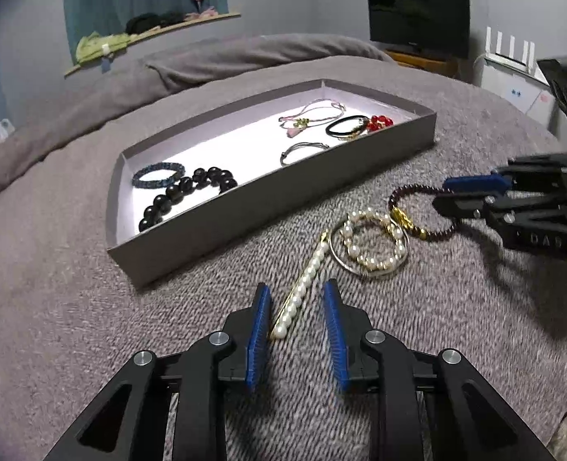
Estimate the depth separation of the spot at pixel (x=147, y=193) relative to the grey tray located at (x=256, y=210). In inches, please.
Answer:
2.9 inches.
Report the depth value at the spot at pixel (x=306, y=435). In inches, please.
Answer:
3.3 inches.
What is the depth value of the spot at pixel (x=234, y=316) in inches?
Answer:
3.8 inches.
camera to the spot at pixel (x=384, y=137) distance pls
In inches, please.
Answer:
6.9 inches.
Camera-to-spot at pixel (x=454, y=67) range in inches?
Answer:
37.8 inches.
